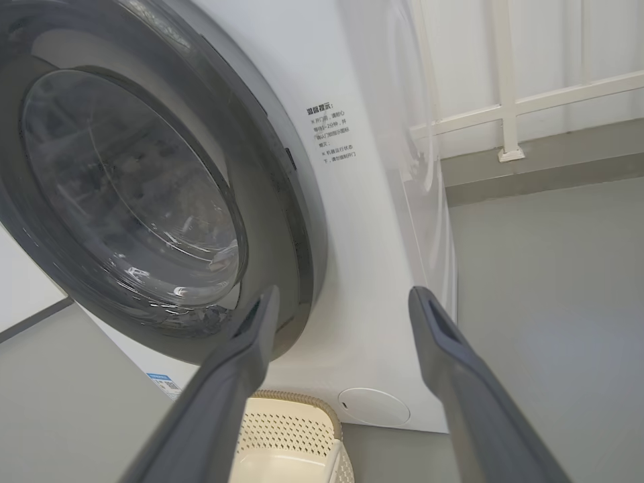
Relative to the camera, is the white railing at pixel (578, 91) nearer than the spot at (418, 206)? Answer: No.
